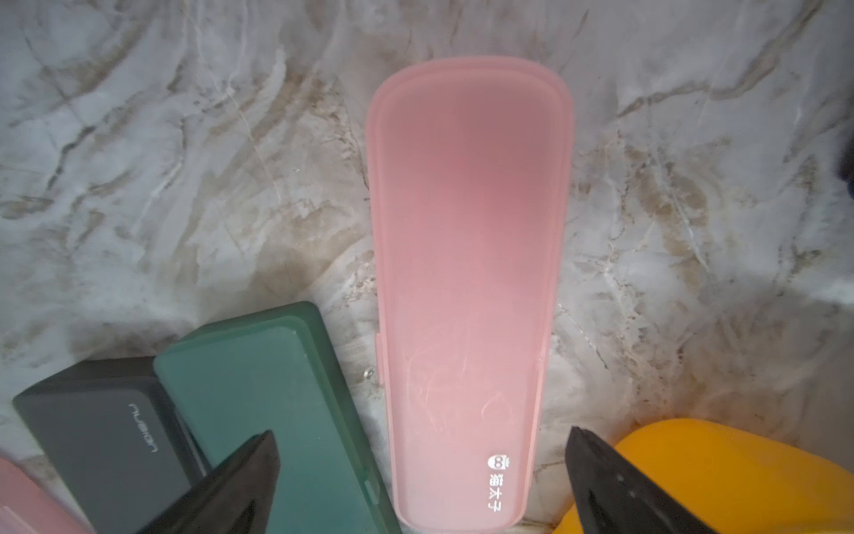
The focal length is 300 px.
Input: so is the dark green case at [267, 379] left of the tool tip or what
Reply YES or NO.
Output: YES
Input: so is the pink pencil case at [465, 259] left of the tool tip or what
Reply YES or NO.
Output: NO
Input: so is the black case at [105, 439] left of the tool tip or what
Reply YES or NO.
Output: YES
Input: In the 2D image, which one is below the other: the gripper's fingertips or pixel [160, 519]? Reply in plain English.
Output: Pixel [160, 519] appears below the gripper's fingertips in the 2D image.
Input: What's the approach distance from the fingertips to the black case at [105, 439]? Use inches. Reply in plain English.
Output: Along where the gripper points, the separation between its tips and the black case at [105, 439] is 1.3 inches.
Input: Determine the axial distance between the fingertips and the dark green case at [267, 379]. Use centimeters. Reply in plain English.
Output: The fingertips would draw even with the dark green case at [267, 379] after a forward move of 3.6 centimeters.
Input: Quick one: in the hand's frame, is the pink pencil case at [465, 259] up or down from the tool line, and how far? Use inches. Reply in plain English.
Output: For the arm to point straight at the pink pencil case at [465, 259], its up/down shift in gripper coordinates is 1.5 inches up.
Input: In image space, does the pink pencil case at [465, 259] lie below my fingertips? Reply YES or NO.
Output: NO.
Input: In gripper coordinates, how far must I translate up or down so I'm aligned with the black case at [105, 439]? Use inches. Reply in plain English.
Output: The up/down move of the end effector in its own frame that lines it up with the black case at [105, 439] is 1.6 inches down.
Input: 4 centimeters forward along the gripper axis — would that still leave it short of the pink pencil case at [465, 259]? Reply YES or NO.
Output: YES
